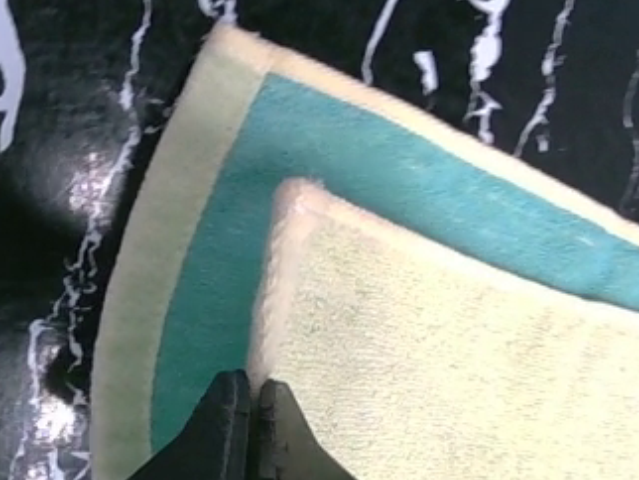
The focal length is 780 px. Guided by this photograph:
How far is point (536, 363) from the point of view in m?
0.25

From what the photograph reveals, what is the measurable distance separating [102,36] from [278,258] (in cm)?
6.8

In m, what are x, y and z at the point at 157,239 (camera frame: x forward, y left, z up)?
(0.189, 0.040, 0.000)

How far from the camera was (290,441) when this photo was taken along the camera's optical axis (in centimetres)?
10.6

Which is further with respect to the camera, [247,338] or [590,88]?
[590,88]

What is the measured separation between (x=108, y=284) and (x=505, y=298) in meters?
0.12

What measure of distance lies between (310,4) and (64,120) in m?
0.07

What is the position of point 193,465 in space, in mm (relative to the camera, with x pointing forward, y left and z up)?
(95, 16, -28)

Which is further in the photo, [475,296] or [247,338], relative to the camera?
[475,296]

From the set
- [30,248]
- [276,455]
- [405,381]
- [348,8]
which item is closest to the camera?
[276,455]

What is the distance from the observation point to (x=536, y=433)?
0.26 m

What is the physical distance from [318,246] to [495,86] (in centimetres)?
7.1

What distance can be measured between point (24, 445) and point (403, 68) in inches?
5.43

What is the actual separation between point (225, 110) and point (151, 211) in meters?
0.03

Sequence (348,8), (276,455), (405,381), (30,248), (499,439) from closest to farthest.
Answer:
1. (276,455)
2. (30,248)
3. (348,8)
4. (405,381)
5. (499,439)

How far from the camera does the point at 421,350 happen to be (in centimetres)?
22.6

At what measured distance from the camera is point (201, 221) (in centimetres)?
19.3

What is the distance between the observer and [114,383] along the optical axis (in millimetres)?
191

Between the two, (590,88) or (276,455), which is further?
(590,88)

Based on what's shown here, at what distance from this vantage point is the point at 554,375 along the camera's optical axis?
253 mm

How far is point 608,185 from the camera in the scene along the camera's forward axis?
0.834ft

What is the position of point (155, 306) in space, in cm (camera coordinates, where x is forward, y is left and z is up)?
(19.2, 4.1, -1.7)

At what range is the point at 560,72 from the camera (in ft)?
0.77
